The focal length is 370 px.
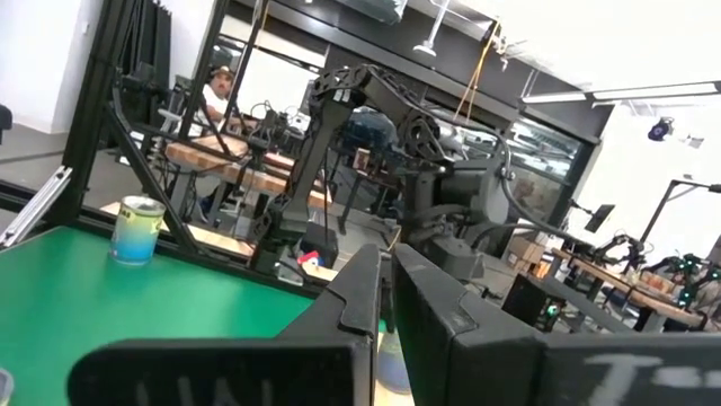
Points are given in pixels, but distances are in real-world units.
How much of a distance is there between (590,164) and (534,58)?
1608 millimetres

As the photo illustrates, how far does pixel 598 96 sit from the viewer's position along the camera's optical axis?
13.596 feet

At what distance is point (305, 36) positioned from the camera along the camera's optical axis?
175.87 inches

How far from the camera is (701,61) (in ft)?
10.049

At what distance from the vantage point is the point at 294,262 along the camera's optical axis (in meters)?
0.762

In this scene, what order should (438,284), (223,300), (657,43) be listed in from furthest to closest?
1. (657,43)
2. (223,300)
3. (438,284)

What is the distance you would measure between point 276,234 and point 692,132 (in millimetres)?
5140

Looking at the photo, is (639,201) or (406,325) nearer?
(406,325)

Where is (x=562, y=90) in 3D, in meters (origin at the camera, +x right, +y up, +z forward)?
(2.543, 1.374, 4.583)

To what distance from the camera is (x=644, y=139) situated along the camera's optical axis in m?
4.347

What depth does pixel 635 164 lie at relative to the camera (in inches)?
171.11

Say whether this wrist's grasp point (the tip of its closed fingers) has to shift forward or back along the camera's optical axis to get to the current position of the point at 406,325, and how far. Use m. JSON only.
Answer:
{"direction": "back", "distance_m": 0.021}

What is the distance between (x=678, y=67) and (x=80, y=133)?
439.1 centimetres

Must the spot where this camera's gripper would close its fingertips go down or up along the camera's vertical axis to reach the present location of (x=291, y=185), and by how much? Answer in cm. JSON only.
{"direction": "up", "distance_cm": 4.6}

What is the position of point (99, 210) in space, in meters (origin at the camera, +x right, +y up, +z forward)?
(-0.509, -0.020, 0.705)

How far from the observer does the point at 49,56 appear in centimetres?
340.5

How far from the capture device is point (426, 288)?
7.6 cm

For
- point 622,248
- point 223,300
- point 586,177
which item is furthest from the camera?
point 586,177

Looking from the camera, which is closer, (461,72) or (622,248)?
(622,248)

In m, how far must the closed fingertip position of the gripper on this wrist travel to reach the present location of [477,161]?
0.360

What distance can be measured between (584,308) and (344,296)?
3743 millimetres

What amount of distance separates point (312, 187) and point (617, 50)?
13.259 ft

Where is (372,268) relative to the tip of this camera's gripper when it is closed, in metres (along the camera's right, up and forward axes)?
(-0.008, 0.002, -0.023)

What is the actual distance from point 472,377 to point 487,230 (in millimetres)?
409

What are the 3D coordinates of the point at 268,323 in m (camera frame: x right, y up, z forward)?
(-0.150, -0.200, 0.594)

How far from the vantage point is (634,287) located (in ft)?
9.513

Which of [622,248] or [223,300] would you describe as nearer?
[223,300]
